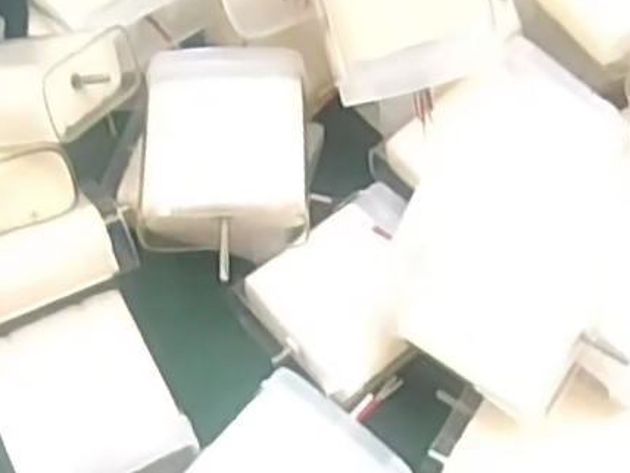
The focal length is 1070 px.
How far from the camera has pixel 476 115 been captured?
26.8 centimetres

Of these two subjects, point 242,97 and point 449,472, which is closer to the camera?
point 449,472

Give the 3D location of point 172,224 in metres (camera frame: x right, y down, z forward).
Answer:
(-0.036, -0.003, 0.270)

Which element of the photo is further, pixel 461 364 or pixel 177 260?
pixel 177 260

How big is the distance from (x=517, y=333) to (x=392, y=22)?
0.08 m

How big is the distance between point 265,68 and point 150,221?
50 mm

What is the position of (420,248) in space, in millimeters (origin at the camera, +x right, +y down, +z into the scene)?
(24, 3, 251)

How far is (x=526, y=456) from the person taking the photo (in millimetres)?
251

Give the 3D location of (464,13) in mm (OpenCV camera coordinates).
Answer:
(37, -55, 266)

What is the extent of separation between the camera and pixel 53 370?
0.26 meters

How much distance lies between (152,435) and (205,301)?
0.04 m

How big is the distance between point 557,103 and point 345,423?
3.79 inches

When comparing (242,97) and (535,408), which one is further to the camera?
(242,97)

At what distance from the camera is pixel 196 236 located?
27.3 centimetres

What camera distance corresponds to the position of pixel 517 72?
10.86 inches

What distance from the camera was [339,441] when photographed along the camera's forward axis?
249 mm

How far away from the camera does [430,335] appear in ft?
0.81

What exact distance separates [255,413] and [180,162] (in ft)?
0.21

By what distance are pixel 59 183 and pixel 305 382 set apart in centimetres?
7.6

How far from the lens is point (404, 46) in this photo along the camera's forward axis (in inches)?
10.37

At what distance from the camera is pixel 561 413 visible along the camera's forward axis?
0.26 meters
